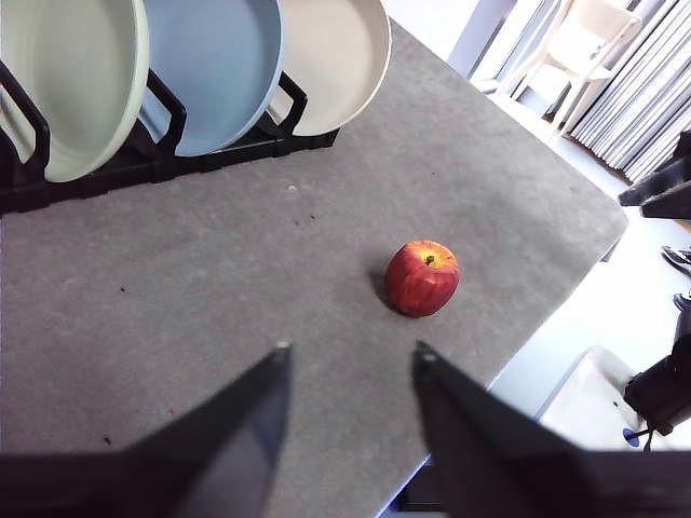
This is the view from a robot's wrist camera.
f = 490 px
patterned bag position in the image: not in this picture
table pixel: column 313, row 248
